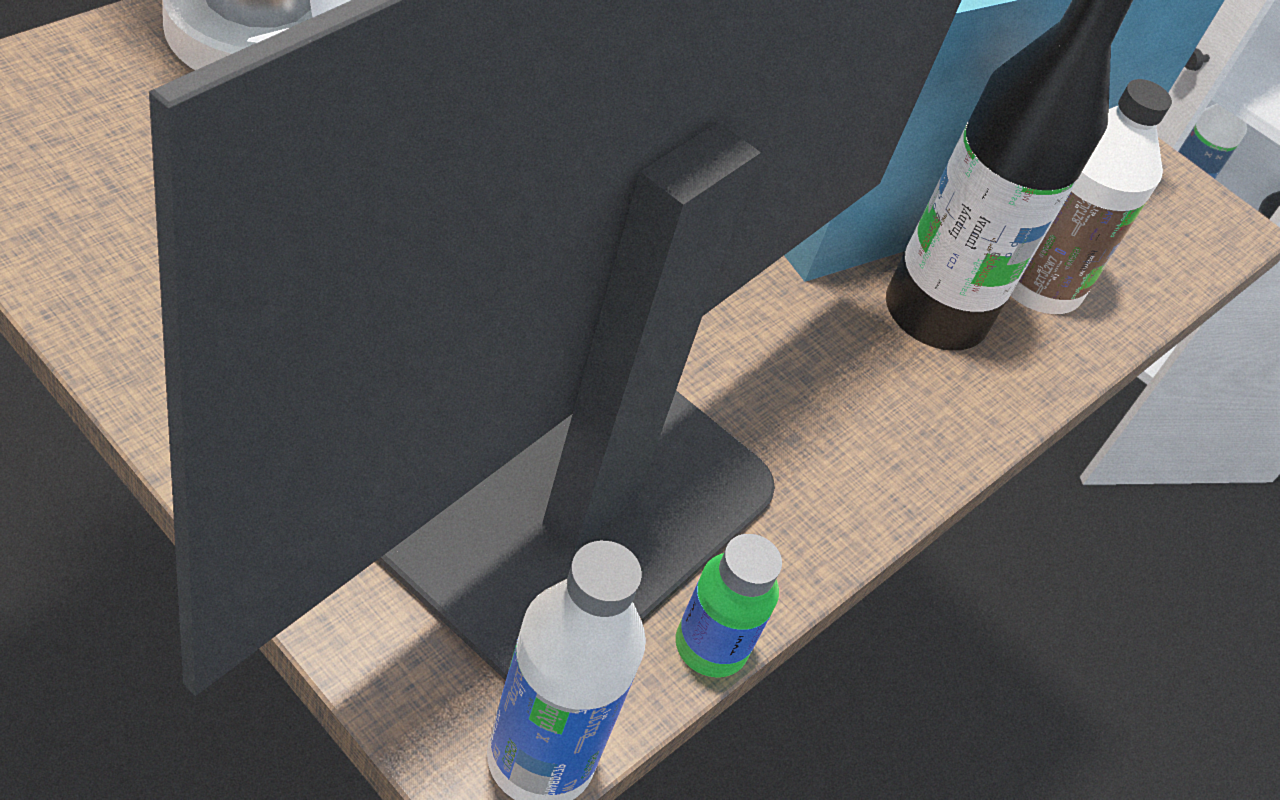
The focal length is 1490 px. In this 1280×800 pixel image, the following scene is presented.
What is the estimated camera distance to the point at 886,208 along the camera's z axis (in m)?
1.006

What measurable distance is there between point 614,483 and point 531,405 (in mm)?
110

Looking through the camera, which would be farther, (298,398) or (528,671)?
(528,671)

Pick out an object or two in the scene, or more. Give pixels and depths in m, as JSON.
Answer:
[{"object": "bottle", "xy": [1099, 204], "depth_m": 0.976}]

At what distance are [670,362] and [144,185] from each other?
407 millimetres

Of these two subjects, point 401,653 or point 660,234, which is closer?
point 660,234

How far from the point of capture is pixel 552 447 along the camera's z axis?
0.878m

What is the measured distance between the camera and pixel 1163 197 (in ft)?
3.834

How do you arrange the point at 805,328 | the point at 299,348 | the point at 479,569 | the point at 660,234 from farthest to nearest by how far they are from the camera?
1. the point at 805,328
2. the point at 479,569
3. the point at 660,234
4. the point at 299,348

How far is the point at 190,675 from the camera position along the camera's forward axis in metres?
0.622

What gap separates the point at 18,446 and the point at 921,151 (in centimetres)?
132.0

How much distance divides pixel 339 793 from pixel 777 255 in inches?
40.77

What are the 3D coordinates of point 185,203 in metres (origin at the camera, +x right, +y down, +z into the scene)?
(-0.127, -0.055, 0.417)

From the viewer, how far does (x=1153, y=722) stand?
1946mm

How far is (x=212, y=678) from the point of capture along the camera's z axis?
0.634m

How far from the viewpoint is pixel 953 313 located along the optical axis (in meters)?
0.984

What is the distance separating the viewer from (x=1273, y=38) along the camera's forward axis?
213.9 centimetres

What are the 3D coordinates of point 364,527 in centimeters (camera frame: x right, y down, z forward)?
(-12.2, 5.6, 65.7)
